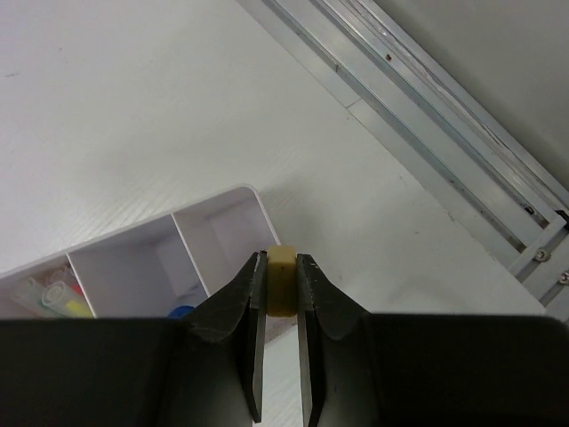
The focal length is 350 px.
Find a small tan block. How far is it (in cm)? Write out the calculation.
Pixel: (282, 277)
Endpoints: (282, 245), (282, 317)
Size in the image = 317 − 245 = 72 px
True size ≈ 2.8 cm
Distance = focal length × true size / size in the image = 350 × 2.8 / 72 = 13.6 cm
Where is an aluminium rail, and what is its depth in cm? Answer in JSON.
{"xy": [427, 133], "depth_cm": 31.0}
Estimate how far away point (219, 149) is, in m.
0.288
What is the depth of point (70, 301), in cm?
18.6
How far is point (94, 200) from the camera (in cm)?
28.6
